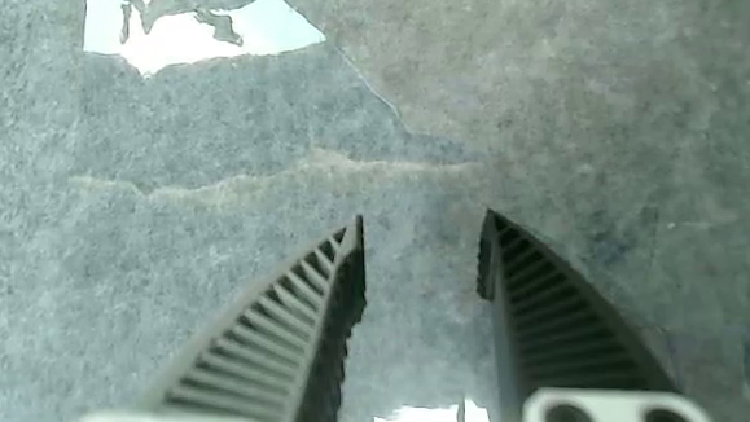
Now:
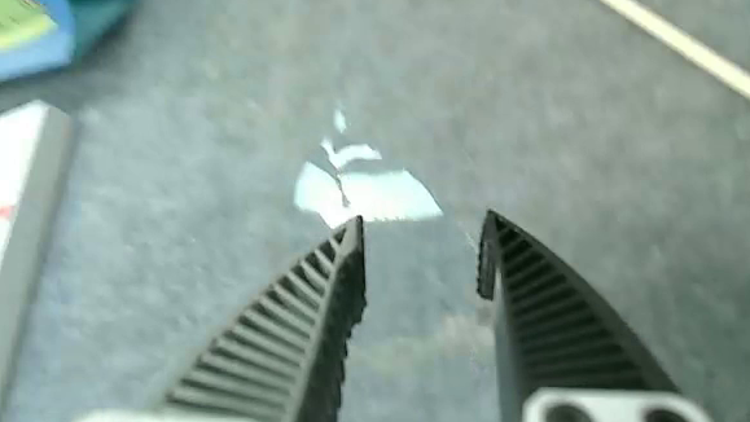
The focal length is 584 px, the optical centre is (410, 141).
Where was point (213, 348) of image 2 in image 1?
on the gripper
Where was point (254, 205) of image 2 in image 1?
[42, 27]
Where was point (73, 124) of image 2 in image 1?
out of view
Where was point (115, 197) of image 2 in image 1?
out of view
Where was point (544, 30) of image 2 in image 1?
out of view
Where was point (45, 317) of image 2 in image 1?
out of view
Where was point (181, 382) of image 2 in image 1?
on the gripper
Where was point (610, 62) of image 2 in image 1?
out of view
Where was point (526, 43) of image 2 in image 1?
out of view
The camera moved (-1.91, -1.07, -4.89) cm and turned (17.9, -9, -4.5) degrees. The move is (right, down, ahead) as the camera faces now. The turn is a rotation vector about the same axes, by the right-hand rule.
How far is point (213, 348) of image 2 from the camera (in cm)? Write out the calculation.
Match in image 1: it moves with the camera, so can't triangulate
Estimated depth ~ 9.0 cm
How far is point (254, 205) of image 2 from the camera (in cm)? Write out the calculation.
Match in image 1: (42, 27)
Lens distortion: small
Corrected for the turn = (42, 27) rotated by (-17.9, 9, 4.5) degrees = (167, 191)
Parallax in x = 167 - 254 = -87 px
Pixels from centre = 167 - 410 = -243 px
Depth = (focal length * move right - pixels from centre * move ahead) / parallax = (584 * (-1.91) - (-243) * (-4.89)) / (-87) = (-1115.44 - 1188.27) / (-87) = -2303.71 / (-87) = 26.5 cm
